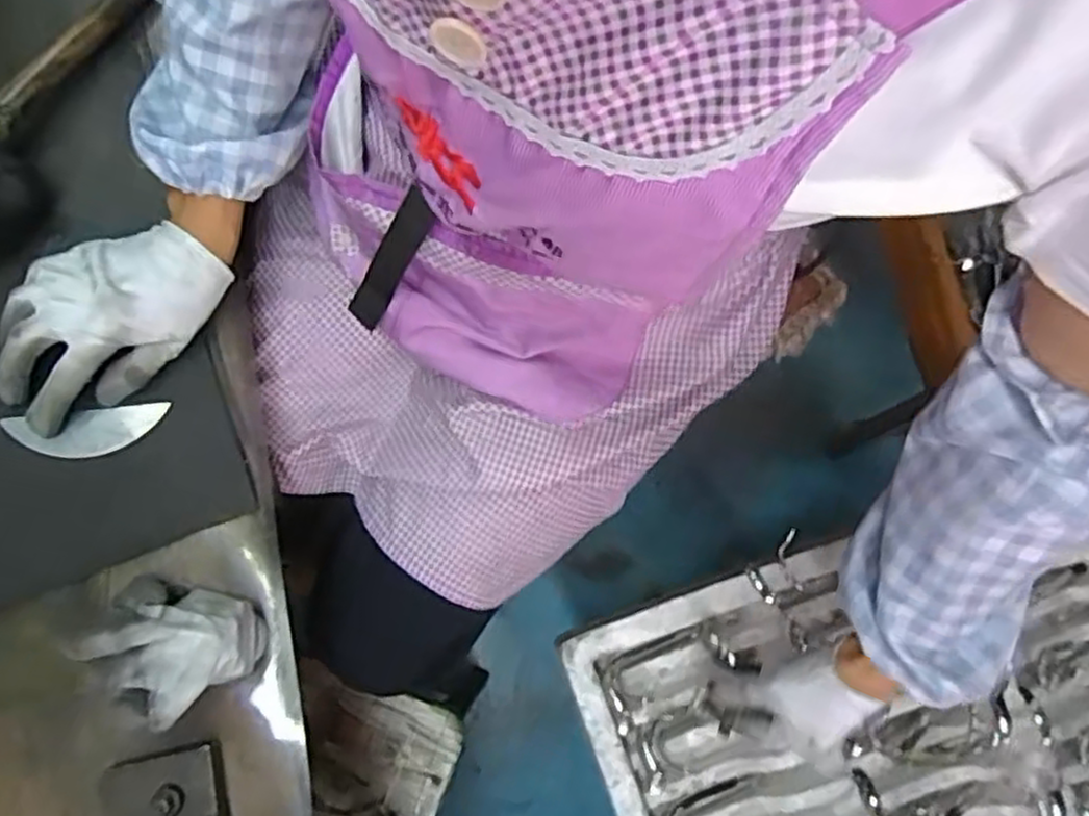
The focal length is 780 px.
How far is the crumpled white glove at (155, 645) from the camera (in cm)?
44.5
